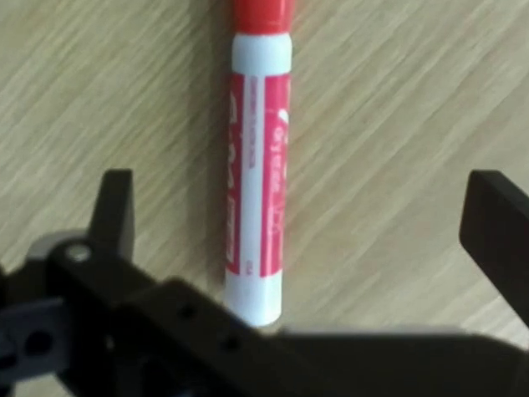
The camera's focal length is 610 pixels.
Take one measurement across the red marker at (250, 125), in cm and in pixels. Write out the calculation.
Actual span ≈ 1.7 cm
Edge pixels: (229, 125), (288, 127)
Apparent span = √((288 − 229)² + (127 − 125)²) = 59 px
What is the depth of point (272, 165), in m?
0.18
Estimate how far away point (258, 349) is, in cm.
8.3
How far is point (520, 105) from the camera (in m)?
0.19
